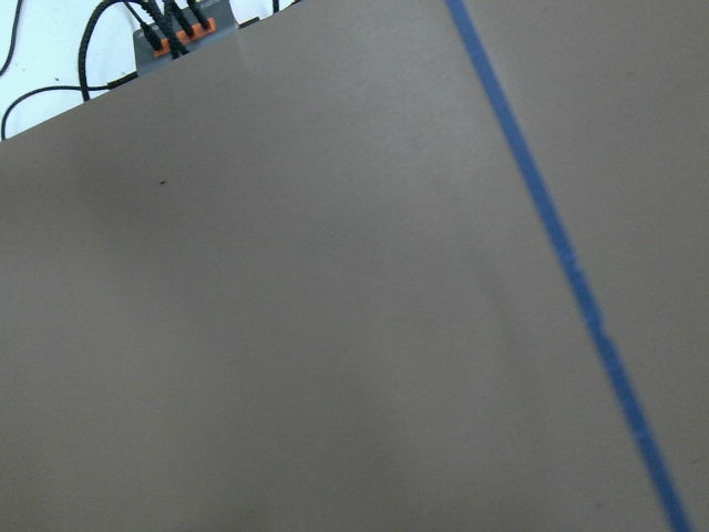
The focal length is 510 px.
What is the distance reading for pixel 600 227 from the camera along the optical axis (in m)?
0.302

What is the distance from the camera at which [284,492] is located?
300mm

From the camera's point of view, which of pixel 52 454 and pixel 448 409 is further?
pixel 52 454

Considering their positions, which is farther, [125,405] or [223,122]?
[223,122]

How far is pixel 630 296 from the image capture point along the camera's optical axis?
0.294 metres

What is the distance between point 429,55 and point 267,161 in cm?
12.5

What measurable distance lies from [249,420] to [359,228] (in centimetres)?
13.4

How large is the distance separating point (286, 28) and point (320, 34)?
0.025m

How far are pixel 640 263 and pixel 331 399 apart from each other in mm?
197

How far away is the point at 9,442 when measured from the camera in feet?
1.057

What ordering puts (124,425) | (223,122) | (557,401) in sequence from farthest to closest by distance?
(223,122) > (124,425) > (557,401)

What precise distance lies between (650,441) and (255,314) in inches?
9.35

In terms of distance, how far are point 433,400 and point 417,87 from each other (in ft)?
0.642

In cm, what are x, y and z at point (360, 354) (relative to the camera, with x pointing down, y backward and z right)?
(5.4, -30.7, 0.3)

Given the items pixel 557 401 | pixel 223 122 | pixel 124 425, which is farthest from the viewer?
pixel 223 122

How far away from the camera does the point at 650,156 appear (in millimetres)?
306

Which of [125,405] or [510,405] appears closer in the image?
[510,405]

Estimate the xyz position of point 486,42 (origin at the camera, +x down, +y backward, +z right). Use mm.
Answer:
(-142, -328, 84)

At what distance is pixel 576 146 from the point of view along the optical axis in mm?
311

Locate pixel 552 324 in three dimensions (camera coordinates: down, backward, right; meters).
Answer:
(0.035, -0.297, 0.114)

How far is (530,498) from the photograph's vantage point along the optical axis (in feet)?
0.932

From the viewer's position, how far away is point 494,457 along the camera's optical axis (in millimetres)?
289

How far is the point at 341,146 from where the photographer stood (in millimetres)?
329
